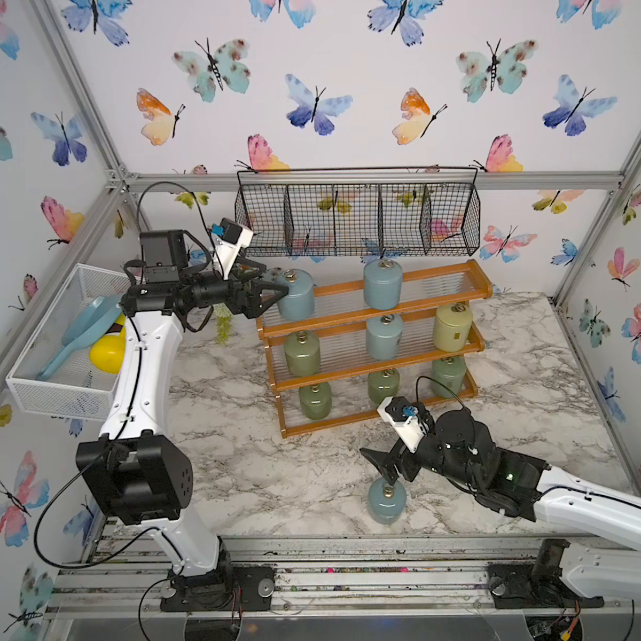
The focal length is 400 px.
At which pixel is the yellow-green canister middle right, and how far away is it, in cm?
(452, 327), 87.1 cm
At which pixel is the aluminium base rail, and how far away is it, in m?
(396, 576), 0.777 m
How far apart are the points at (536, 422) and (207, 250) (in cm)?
83.5
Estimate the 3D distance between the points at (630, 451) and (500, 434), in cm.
32.5
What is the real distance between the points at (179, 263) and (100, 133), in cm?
47.3
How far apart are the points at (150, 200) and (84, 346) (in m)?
0.486
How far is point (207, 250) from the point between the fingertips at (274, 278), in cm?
13.7
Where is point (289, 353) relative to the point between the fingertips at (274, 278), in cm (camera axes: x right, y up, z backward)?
1.3, -14.4, -9.3
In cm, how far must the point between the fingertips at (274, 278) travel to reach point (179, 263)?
17.4
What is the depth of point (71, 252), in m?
0.780
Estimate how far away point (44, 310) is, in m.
0.667
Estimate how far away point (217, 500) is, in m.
0.861
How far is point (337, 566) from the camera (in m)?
0.784
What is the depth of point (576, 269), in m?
1.154
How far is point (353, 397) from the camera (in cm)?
102.0
